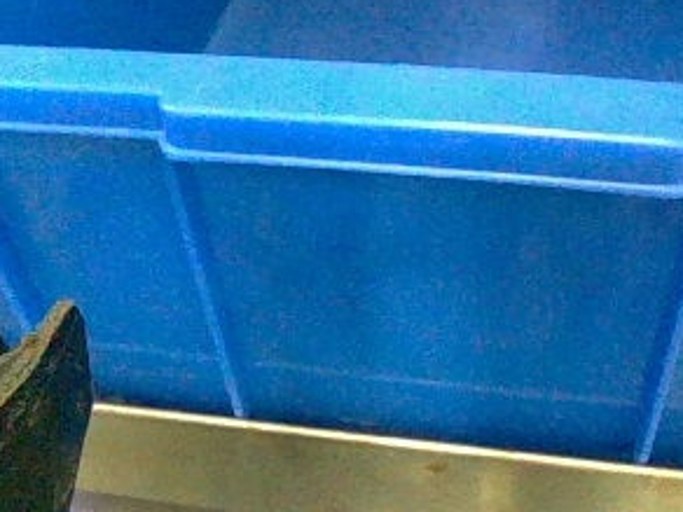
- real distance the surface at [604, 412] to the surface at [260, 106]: 15.6 cm.
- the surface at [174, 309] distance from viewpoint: 29.3 cm.
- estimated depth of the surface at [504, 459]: 29.7 cm.
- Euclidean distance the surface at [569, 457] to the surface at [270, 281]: 12.0 cm.
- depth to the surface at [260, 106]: 20.1 cm.
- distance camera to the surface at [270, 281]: 27.2 cm.
